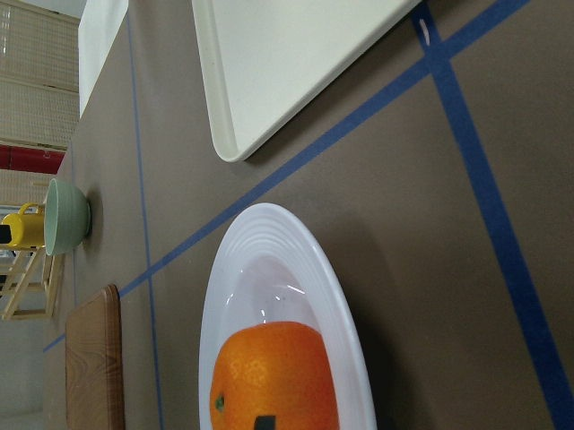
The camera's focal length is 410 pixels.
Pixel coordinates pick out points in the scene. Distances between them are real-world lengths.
Q: Report the point-to-point distance between the spot at pixel x=471, y=53 and the spot at pixel x=387, y=143. Roughly is fine.
A: ~6 cm
Q: For the spot at pixel x=442, y=18 and the spot at pixel x=351, y=43, whose distance to the camera is larger?
A: the spot at pixel x=351, y=43
Q: Give me the depth of the spot at pixel x=226, y=25. Roughly is fine.
A: ~36 cm
Q: What is the distance between the camera and the spot at pixel x=413, y=264? Roughly is fine.
A: ~20 cm
